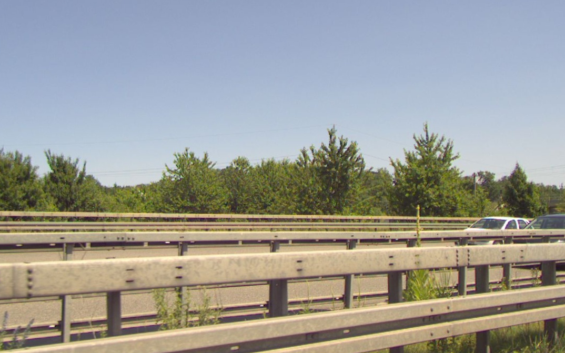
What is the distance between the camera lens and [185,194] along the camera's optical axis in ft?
156

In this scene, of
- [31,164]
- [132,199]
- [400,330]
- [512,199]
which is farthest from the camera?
[512,199]

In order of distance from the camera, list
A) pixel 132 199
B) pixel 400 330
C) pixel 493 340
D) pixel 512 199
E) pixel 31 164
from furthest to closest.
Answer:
pixel 512 199 > pixel 132 199 > pixel 31 164 > pixel 493 340 > pixel 400 330

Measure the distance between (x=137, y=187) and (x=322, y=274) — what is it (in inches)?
1804

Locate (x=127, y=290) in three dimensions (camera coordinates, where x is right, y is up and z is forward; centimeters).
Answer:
(-92, -65, 297)

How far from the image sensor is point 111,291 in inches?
116

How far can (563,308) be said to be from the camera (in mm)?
5792

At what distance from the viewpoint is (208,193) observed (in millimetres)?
47271

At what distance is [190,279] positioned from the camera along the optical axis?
3.27 metres

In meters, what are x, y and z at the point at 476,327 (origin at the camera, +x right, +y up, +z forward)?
(1.71, -1.30, 4.82)

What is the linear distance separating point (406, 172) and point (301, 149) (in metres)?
10.3

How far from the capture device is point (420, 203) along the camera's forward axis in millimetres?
40068

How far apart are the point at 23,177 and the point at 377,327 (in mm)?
41864

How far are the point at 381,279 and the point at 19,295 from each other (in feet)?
10.4

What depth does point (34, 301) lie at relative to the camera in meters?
2.63

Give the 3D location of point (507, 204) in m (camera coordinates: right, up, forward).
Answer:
(20.20, -2.57, 50.22)

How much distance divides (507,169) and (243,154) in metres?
24.2

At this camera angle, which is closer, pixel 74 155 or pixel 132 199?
pixel 74 155

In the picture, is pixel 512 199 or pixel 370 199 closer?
pixel 370 199

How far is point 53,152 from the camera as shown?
136 ft

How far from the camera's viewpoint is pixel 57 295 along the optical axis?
2.71m

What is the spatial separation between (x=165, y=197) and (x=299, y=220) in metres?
21.6
